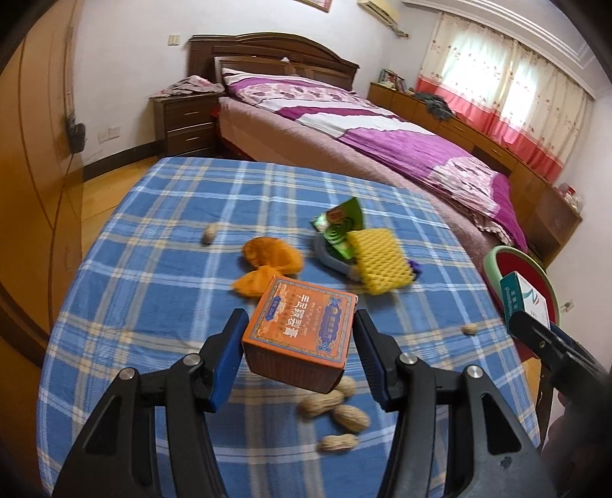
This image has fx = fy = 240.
**Ignore everything else; how wide is the orange carton?**
0.047 m

**Which is the more distant of the counter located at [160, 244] and the green wrapper?**
the green wrapper

**how far is it the counter to the orange carton located at [300, 331]**
0.207 m

